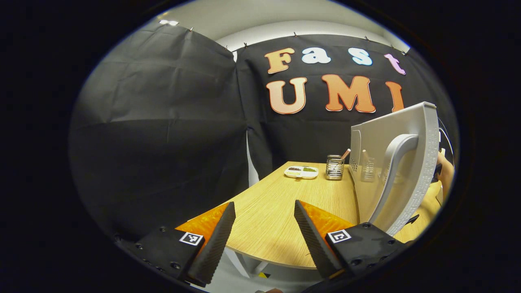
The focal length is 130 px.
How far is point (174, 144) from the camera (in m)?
0.54
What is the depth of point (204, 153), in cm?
72.0
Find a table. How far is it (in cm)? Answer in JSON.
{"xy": [281, 203], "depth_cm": 35.4}
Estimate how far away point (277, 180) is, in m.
0.56
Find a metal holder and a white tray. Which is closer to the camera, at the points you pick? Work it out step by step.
Metal holder: pixel (334, 167), depth ≈ 52.3 cm
White tray: pixel (301, 172), depth ≈ 62.1 cm
Comparison: 52.3 < 62.1
Answer: metal holder
